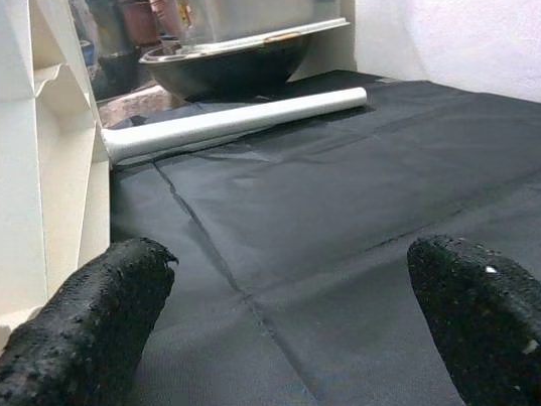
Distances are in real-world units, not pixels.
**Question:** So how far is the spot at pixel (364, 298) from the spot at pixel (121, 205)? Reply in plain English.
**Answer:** The spot at pixel (121, 205) lies at a distance from the spot at pixel (364, 298) of about 11.8 inches.

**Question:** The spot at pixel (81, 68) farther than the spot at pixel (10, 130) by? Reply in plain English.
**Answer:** Relative to the camera, the spot at pixel (81, 68) is deeper than the spot at pixel (10, 130) by 9.3 inches.

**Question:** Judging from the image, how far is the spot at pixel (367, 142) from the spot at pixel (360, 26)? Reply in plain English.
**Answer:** The segment joining the spot at pixel (367, 142) and the spot at pixel (360, 26) has a length of 16.4 inches.

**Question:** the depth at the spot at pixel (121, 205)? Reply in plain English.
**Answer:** The image puts the spot at pixel (121, 205) at a depth of 17.7 inches.

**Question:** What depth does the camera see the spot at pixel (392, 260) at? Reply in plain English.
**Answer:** From where the picture was taken, the spot at pixel (392, 260) is about 11.6 inches away.

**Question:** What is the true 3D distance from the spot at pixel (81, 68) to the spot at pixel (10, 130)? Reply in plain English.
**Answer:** The distance of the spot at pixel (81, 68) from the spot at pixel (10, 130) is about 10.6 inches.

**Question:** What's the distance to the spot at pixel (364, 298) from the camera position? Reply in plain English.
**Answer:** The spot at pixel (364, 298) sits 10.3 inches from the camera.

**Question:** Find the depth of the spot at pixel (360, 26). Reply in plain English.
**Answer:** The image puts the spot at pixel (360, 26) at a depth of 32.6 inches.

